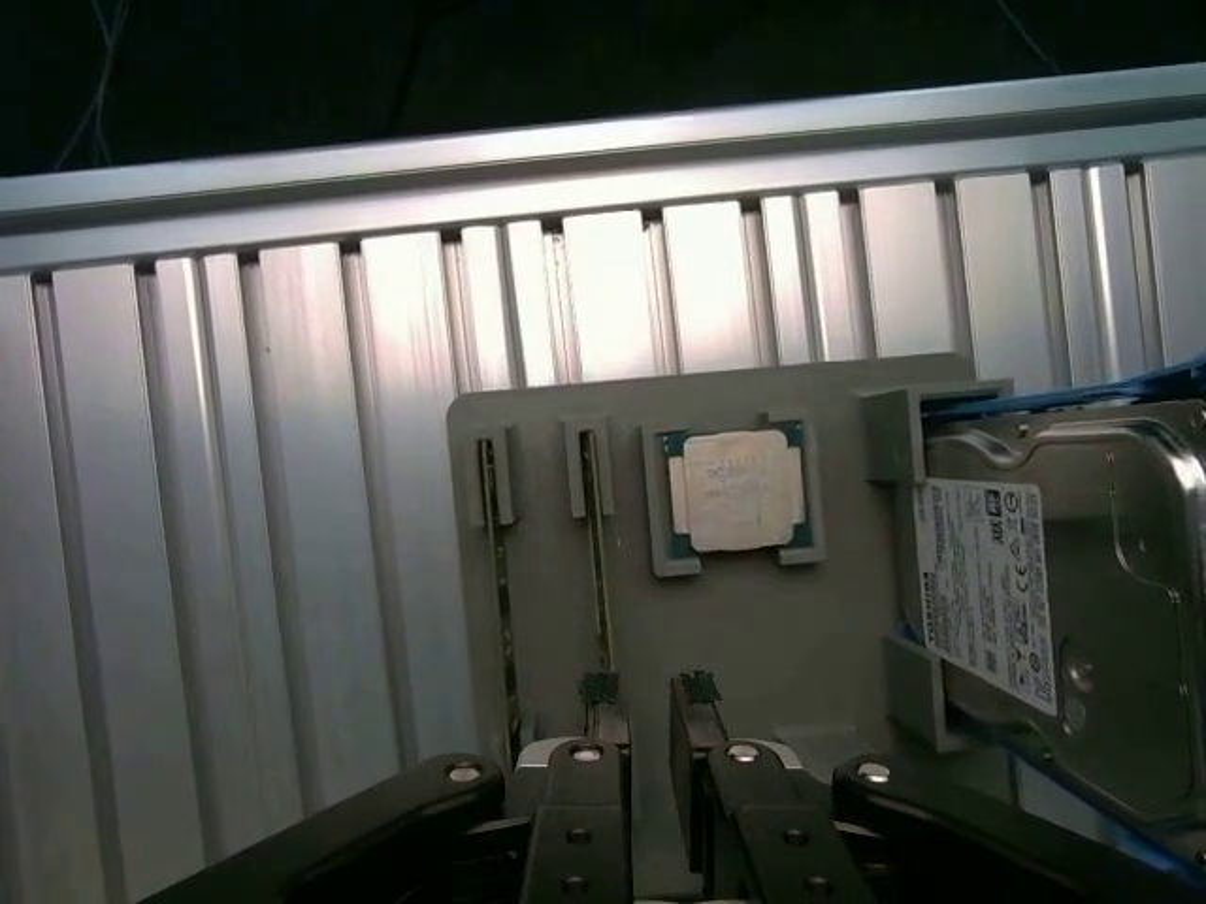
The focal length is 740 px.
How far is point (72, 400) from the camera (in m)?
0.287
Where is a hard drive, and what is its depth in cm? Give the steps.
Pixel: (1061, 526)
Edges: (1057, 411), (1057, 773)
Apparent span = 773 - 411 = 362 px
Physical span ~ 9.7 cm
Distance from the camera = focal length * physical span / apparent span = 740 * 9.7 / 362 = 19.8 cm
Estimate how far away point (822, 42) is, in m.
1.124
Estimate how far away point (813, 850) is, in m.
0.080
